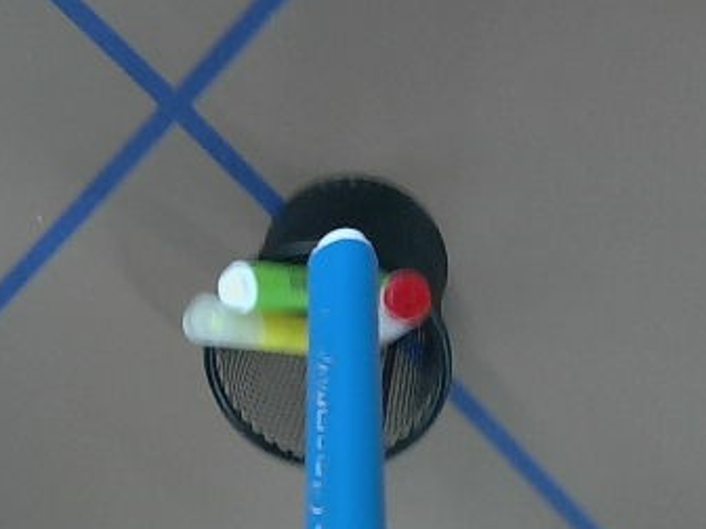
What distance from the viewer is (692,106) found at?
0.40 m

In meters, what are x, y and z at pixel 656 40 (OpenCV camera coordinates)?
(0.117, -0.087, 0.390)

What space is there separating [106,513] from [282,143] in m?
0.23

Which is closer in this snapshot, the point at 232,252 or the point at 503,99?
the point at 503,99

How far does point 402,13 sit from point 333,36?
30 mm

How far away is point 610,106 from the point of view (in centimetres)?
40.0

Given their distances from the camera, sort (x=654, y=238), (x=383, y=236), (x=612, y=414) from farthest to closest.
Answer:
(x=612, y=414), (x=654, y=238), (x=383, y=236)

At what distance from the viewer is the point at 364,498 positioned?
0.584 feet

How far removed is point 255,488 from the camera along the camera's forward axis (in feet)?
1.60

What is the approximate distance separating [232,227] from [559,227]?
0.469ft

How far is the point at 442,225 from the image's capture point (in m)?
0.43

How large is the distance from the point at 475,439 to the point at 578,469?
0.160 ft

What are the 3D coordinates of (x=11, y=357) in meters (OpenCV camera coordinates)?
(-0.173, 0.047, 0.477)

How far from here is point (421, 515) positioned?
0.48m

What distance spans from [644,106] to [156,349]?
0.802 feet

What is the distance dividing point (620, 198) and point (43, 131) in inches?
10.00

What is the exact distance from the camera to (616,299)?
1.407 feet

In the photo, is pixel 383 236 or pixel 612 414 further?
pixel 612 414

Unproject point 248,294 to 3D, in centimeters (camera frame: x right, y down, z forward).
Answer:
(-3.5, 1.0, 32.1)

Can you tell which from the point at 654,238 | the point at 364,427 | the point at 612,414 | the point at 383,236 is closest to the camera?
the point at 364,427

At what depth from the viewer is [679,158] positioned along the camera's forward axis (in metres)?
0.41

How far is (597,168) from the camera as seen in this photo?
1.345ft

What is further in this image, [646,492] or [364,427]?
[646,492]
